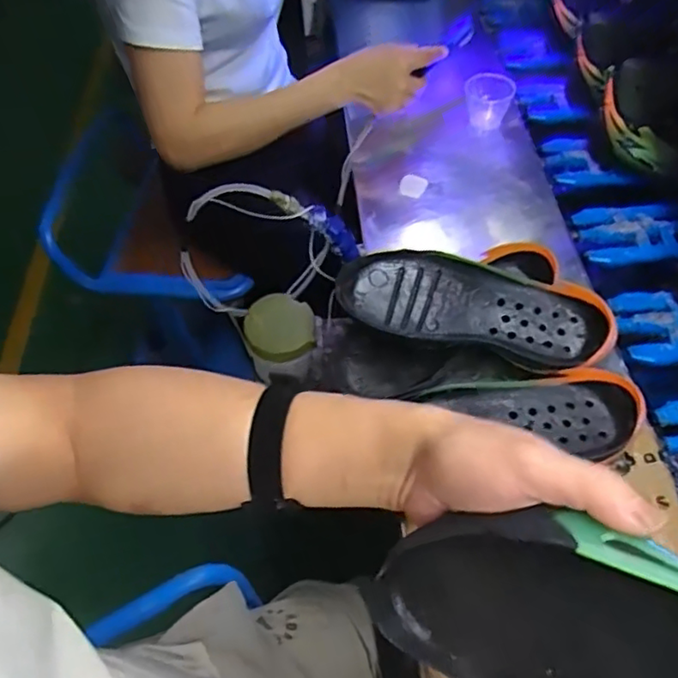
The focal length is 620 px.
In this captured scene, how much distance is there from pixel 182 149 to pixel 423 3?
64.2 centimetres

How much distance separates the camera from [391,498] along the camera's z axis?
1.121 ft

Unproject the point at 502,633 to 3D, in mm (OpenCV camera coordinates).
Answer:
(83, 149, 312)

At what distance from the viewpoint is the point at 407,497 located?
33.5 cm

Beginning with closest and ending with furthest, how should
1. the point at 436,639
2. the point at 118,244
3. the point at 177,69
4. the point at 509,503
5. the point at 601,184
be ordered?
the point at 509,503 → the point at 436,639 → the point at 177,69 → the point at 601,184 → the point at 118,244

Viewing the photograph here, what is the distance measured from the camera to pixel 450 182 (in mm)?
792

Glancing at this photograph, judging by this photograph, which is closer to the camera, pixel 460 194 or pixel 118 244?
pixel 460 194

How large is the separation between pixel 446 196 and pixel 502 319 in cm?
25.2

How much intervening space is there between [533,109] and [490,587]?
80.7 centimetres

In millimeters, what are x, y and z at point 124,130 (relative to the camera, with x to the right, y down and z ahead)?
(-482, -468, 1389)

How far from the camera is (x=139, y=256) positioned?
1.080 metres

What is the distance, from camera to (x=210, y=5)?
731mm

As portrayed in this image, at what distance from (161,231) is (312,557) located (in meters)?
0.662

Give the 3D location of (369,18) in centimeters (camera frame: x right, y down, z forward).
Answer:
(5.9, -61.8, 119.1)

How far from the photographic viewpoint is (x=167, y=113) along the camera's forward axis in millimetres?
753

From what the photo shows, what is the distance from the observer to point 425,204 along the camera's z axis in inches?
30.38

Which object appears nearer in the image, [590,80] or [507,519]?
[507,519]

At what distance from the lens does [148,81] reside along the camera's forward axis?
72.9 cm

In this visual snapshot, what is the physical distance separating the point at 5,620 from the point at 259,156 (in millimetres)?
645

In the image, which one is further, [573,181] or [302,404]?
[573,181]

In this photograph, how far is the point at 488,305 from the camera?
59.6 centimetres

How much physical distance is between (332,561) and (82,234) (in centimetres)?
114.4

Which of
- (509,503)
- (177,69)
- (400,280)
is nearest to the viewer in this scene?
(509,503)
